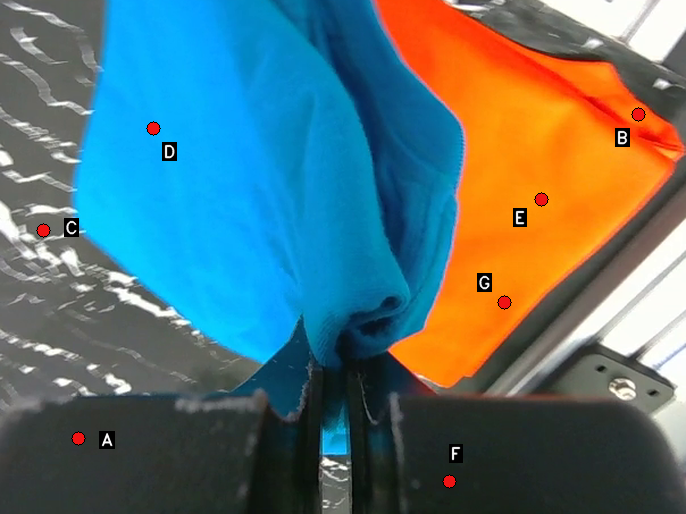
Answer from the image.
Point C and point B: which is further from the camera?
point C
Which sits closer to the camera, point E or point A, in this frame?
point A
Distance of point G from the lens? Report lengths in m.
0.254
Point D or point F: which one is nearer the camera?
point F
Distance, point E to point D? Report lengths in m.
0.209
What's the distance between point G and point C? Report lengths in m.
0.313
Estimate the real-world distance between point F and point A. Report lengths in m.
0.028
